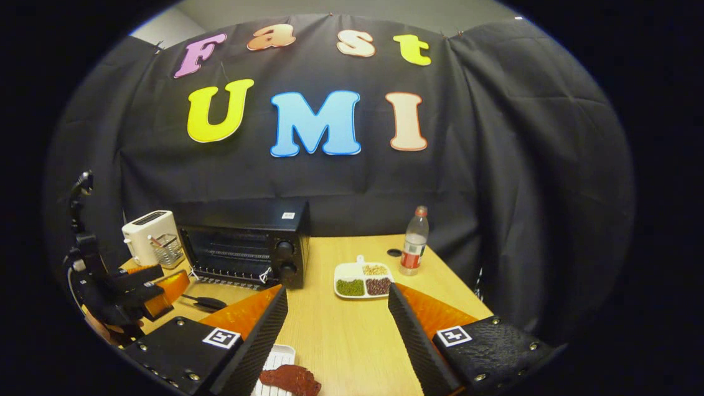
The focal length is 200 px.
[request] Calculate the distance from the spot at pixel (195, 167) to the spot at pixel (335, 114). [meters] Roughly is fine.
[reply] 0.64 meters
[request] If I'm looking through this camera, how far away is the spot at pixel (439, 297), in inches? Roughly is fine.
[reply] 16 inches
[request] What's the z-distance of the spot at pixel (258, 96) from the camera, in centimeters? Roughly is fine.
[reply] 65 centimeters
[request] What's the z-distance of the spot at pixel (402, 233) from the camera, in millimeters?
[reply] 838 millimeters
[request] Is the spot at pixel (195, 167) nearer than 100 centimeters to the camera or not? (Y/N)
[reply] Y
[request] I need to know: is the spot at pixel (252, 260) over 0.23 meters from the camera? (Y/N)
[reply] Y
